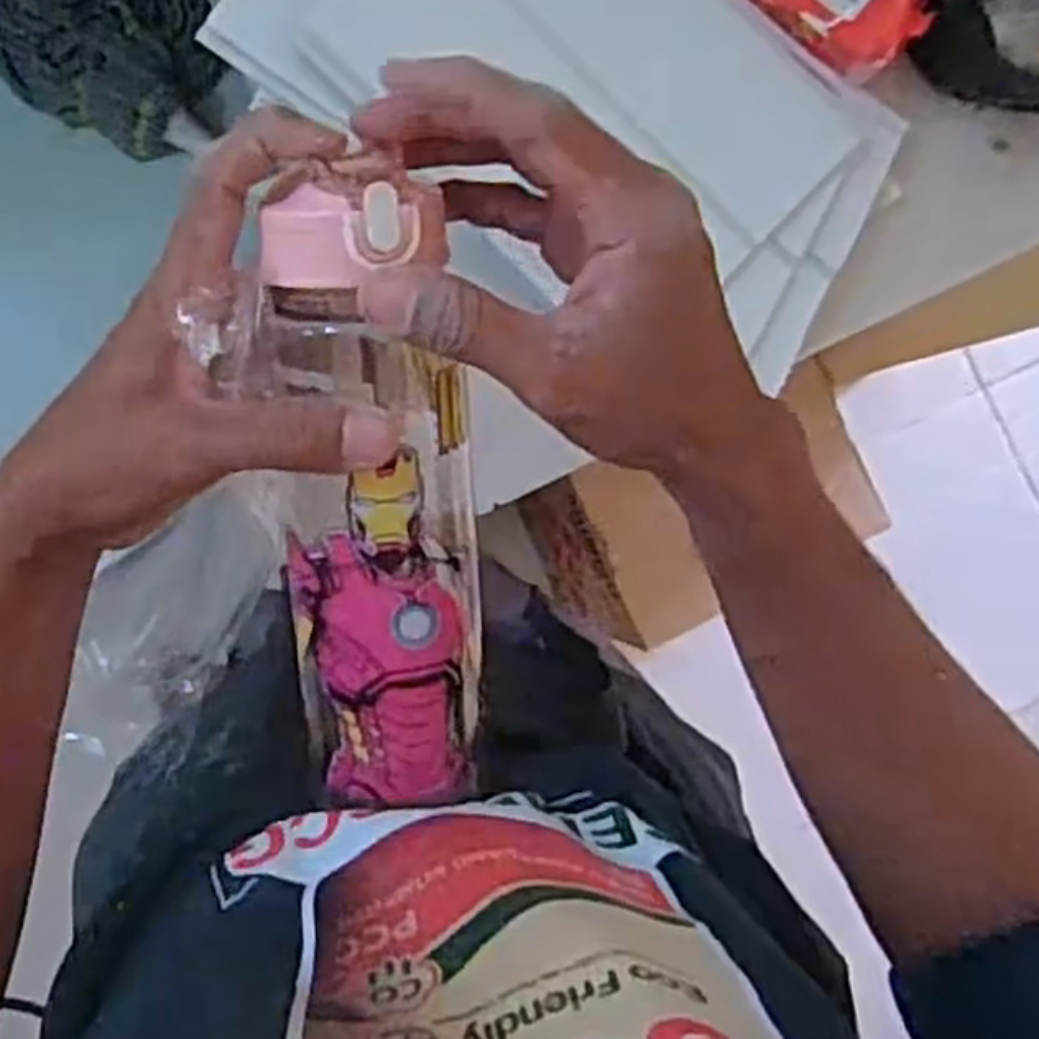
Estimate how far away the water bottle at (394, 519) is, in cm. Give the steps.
Edge pixels: (342, 175), (407, 807)
Real size: about 22.4 cm
Apparent size = sqrt((407 - 342)^2 + (807 - 175)^2) = 635 px
Focal length: about 1160 px
Depth = focal length * real size / apparent size = 1160 * 22.4 / 635 = 40.9 cm
